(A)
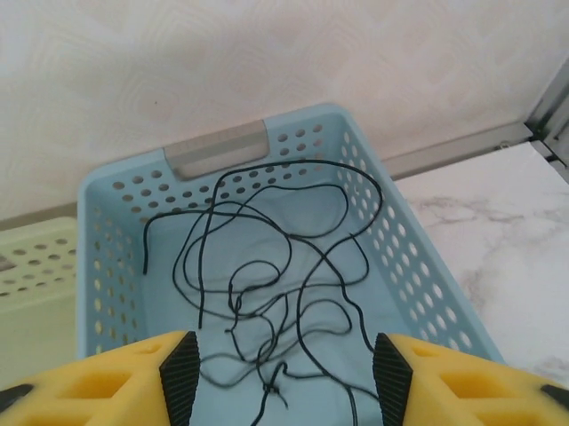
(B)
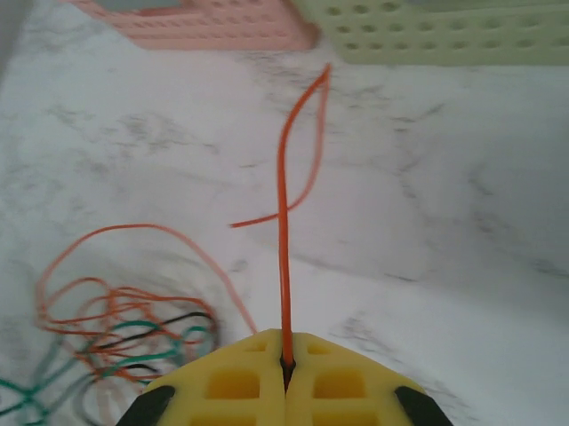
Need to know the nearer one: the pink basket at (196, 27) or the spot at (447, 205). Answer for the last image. The nearer one is the spot at (447, 205).
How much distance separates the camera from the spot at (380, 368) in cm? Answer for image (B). I'd say 7.1 centimetres.
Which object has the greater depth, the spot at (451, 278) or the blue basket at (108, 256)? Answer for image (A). The blue basket at (108, 256), it's more distant.
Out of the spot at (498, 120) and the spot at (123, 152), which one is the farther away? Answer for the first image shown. The spot at (498, 120) is the more distant one.
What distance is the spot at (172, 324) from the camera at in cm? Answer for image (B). 25.0 centimetres from the camera.
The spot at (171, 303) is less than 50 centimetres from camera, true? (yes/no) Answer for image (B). Yes.
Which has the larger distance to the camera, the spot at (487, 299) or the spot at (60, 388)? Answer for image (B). I think the spot at (60, 388).
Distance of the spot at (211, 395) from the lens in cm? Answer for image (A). The depth is 24.7 centimetres.
